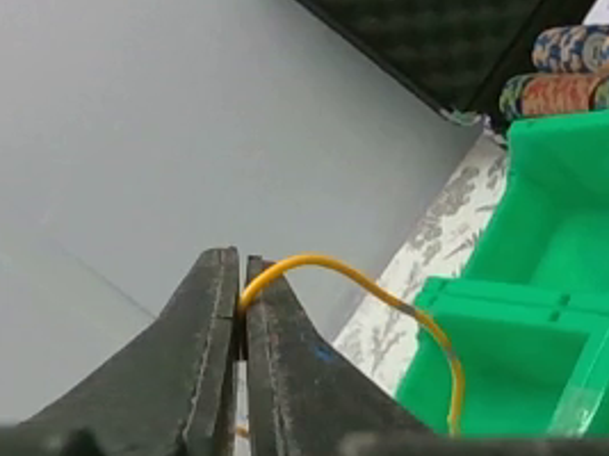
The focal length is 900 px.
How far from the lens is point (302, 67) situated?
0.68m

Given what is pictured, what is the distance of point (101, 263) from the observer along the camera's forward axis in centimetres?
64.0

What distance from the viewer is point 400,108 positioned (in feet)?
2.34

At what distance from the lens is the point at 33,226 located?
618 mm

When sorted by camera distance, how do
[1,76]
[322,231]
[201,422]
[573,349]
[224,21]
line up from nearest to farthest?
[201,422] → [573,349] → [1,76] → [224,21] → [322,231]

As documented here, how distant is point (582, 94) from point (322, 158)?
8.16 inches

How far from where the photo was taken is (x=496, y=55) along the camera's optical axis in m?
0.68

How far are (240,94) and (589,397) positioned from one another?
374 millimetres

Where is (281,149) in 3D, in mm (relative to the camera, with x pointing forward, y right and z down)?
(681, -18, -61)

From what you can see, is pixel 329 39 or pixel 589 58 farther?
pixel 329 39

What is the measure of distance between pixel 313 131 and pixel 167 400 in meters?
0.61

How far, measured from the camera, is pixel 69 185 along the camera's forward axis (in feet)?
2.05

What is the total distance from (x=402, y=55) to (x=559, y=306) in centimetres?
29.2

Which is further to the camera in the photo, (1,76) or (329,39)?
(329,39)

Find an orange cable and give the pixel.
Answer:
[375,290]

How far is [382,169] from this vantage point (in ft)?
2.35

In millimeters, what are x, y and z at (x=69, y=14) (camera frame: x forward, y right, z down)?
(608, -164, -149)

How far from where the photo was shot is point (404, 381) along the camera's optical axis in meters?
0.54
